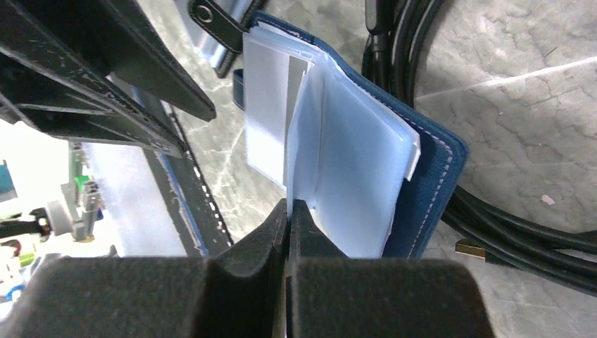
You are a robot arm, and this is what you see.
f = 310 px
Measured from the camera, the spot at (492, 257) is one hundred twenty-three millimetres away.
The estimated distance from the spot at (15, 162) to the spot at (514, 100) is two thousand nine hundred eighty-one millimetres.
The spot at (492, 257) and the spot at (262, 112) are one hundred forty-three millimetres apart.
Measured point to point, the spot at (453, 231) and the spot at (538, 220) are thirty-five millimetres apart.
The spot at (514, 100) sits one hundred eighteen millimetres from the camera.
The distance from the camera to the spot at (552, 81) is one hundred nine millimetres.
